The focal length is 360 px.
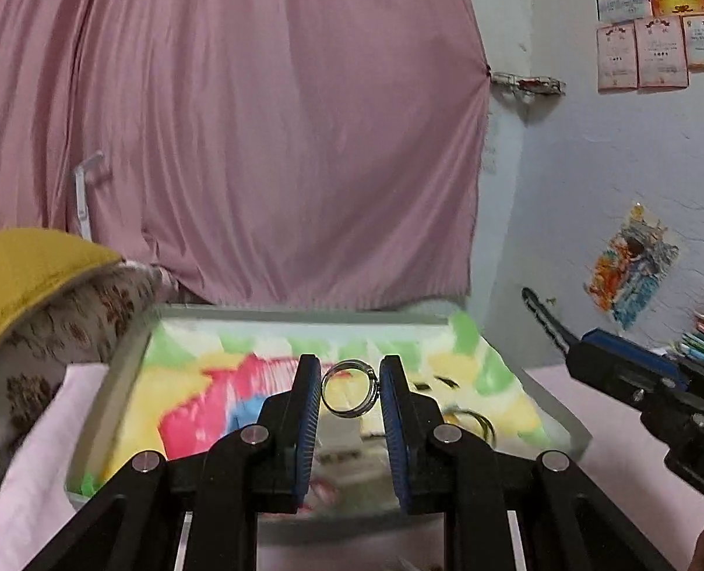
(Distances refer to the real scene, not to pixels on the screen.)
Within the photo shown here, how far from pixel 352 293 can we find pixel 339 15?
3.522ft

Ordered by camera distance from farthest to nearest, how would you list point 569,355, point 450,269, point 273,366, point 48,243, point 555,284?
1. point 450,269
2. point 555,284
3. point 48,243
4. point 273,366
5. point 569,355

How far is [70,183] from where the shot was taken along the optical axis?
99.8 centimetres

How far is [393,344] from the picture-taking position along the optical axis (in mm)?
410

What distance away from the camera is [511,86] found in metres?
1.253

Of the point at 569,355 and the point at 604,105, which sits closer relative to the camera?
the point at 569,355

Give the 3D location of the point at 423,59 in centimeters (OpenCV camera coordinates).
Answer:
(27.2, -84.7, 113.1)

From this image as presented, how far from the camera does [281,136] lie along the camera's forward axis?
3.758ft

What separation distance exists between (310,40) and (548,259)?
121.5 centimetres

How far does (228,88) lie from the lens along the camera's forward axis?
1054 mm

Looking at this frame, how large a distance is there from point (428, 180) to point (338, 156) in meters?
0.366

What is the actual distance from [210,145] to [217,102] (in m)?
0.156

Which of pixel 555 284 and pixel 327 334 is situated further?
pixel 555 284

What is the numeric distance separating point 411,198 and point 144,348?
1198mm

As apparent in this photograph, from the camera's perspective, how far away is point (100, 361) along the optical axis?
559 mm

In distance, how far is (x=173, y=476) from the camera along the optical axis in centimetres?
6.8

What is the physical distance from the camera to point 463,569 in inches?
1.68

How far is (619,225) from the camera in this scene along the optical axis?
3.028ft

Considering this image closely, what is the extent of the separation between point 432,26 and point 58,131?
4.879 ft

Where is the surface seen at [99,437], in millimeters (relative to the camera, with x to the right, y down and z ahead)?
(-162, 100, 174)

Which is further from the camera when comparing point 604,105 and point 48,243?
point 604,105

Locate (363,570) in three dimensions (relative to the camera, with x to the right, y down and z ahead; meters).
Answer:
(0.007, 0.156, 0.150)

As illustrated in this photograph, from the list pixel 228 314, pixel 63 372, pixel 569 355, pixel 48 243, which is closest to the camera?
pixel 569 355
